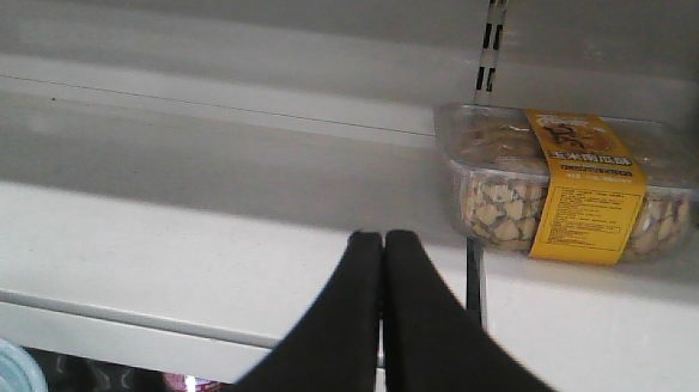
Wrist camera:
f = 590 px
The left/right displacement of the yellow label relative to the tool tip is 168 millimeters right.
